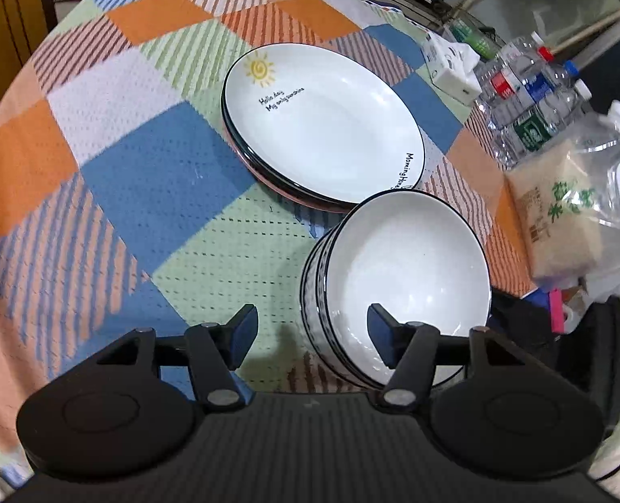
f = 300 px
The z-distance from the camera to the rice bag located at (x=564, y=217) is 0.309 m.
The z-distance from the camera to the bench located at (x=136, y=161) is 0.222 m.
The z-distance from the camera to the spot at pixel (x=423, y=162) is 0.274 m.
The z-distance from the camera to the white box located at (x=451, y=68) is 0.408 m.
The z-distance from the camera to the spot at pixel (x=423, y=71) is 0.451 m.
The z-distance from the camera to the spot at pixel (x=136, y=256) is 0.202 m.
